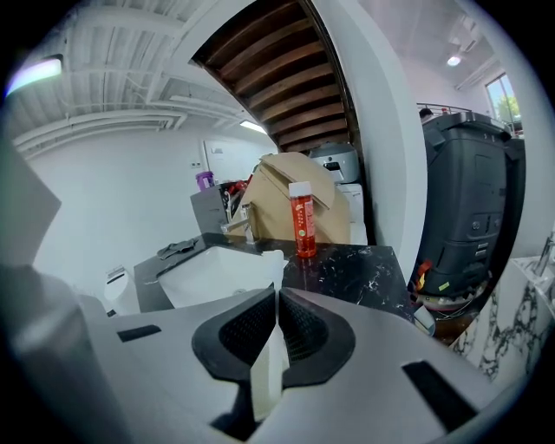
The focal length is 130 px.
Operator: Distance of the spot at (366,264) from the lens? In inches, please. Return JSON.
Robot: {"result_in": 10.9}
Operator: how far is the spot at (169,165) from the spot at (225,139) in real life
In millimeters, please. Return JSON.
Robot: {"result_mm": 1444}
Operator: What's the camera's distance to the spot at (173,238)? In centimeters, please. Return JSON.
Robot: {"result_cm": 192.6}
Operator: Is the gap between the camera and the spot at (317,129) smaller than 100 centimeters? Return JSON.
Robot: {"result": false}
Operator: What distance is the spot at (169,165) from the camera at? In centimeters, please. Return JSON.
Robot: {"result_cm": 175.1}
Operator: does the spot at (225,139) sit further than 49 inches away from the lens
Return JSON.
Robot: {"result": true}
